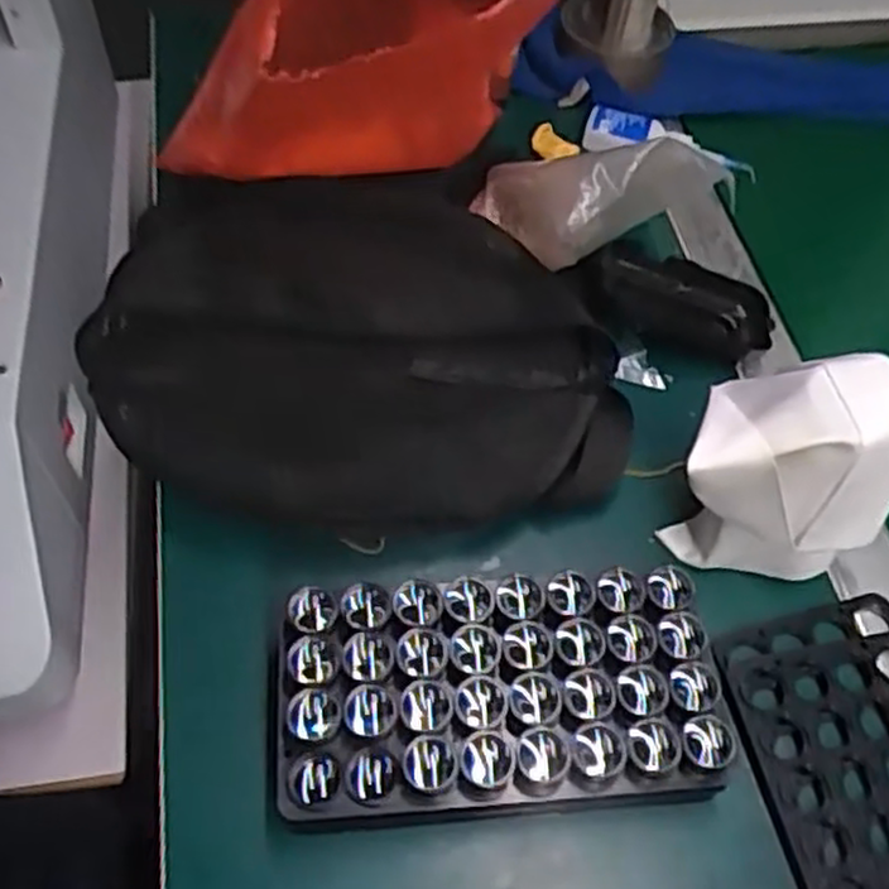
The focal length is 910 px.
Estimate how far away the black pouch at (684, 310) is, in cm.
56.3
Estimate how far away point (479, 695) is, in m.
0.384
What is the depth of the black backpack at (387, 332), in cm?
52.2
